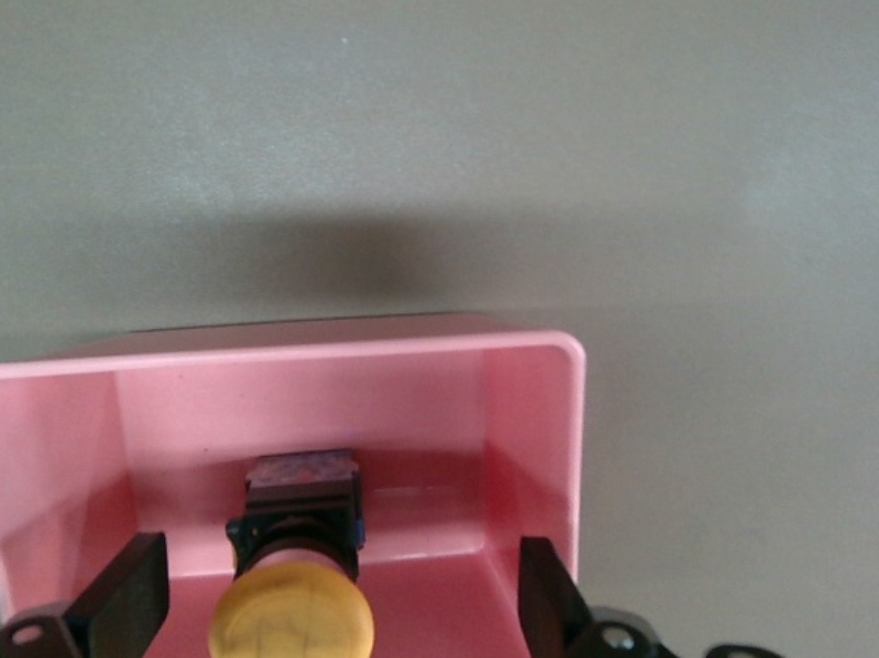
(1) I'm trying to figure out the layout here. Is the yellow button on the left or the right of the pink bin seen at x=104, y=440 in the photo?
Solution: right
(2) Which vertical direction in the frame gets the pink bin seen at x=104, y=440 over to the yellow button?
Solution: down
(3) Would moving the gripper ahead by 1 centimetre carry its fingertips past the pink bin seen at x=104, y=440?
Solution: no
